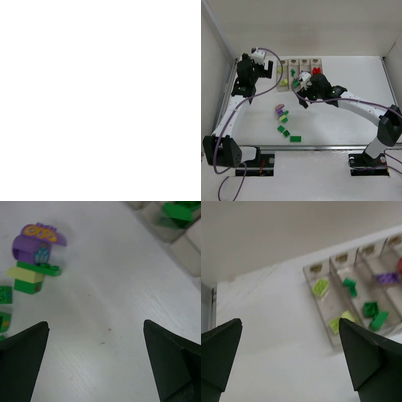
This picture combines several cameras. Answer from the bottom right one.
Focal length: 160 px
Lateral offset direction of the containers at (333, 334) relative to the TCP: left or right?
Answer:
right
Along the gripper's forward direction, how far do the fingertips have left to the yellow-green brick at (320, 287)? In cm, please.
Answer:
24.4
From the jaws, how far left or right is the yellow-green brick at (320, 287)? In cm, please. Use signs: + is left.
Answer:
-7.7
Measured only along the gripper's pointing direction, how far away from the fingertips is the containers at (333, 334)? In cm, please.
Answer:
11.8
